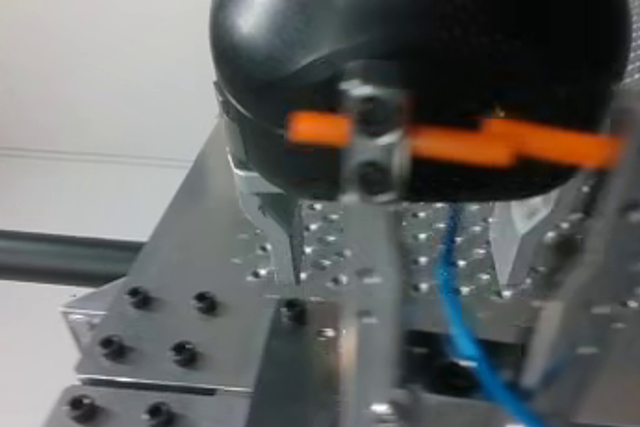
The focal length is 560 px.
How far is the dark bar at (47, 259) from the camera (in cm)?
32.7
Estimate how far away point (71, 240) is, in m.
0.335
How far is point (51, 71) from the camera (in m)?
1.459
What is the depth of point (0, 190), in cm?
151.2
